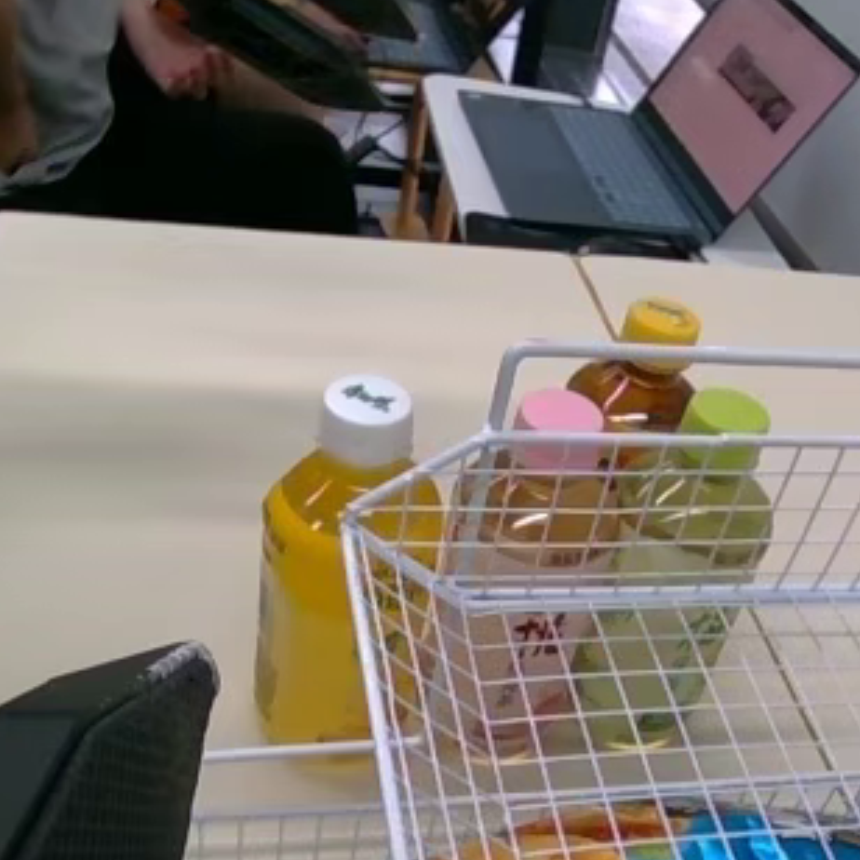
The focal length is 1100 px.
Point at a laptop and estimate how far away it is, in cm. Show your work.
Position in the image: (674, 166)
Endpoints: (507, 207), (847, 50)
Apparent size = √((847 - 507)² + (207 - 50)²) = 374 px
Physical size ≈ 41.9 cm
Depth = focal length · physical size / apparent size = 1100 · 41.9 / 374 = 123.2 cm
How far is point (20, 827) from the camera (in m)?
0.065
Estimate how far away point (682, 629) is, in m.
0.421
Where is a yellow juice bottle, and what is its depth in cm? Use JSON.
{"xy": [308, 654], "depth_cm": 40.8}
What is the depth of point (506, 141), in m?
1.333
